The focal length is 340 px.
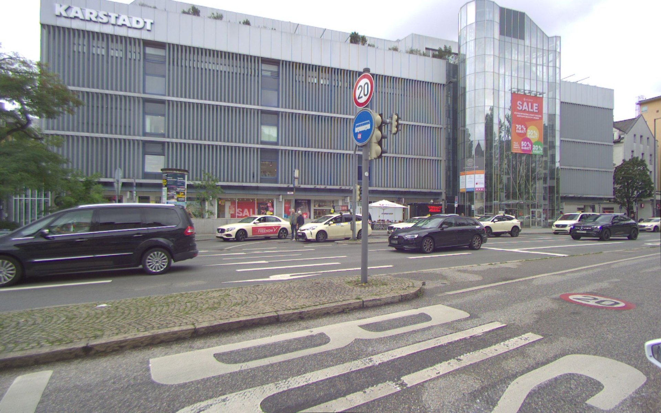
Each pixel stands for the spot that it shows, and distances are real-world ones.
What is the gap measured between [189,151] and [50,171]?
16525 millimetres

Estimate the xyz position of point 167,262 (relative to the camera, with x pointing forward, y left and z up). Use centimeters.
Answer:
(855, 417, -129)

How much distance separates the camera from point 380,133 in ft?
20.5

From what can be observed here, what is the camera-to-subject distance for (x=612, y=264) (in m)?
8.98

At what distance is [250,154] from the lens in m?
35.9

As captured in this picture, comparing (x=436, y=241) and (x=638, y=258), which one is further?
(x=436, y=241)

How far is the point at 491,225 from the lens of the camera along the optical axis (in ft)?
79.9

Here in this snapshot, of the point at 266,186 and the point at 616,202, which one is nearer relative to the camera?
the point at 266,186

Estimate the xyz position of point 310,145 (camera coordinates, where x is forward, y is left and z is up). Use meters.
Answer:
(38.62, 2.55, 7.02)

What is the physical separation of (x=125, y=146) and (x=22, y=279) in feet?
96.2

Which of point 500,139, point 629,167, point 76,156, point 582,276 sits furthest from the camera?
point 629,167

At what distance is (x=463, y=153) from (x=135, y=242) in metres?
38.1

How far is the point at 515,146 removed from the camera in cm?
4024

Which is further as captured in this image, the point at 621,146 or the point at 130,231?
the point at 621,146

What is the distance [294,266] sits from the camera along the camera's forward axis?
9287mm

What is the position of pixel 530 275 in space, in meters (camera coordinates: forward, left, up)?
(7.44, -4.33, -1.40)

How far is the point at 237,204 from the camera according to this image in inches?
1515

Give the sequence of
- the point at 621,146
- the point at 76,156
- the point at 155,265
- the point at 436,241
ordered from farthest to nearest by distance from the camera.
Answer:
the point at 621,146 → the point at 76,156 → the point at 436,241 → the point at 155,265

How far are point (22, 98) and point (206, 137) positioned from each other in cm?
1823

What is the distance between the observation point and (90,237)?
772 cm

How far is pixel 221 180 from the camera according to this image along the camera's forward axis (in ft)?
114

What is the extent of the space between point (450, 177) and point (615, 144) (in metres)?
41.9

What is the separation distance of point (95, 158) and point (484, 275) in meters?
36.1
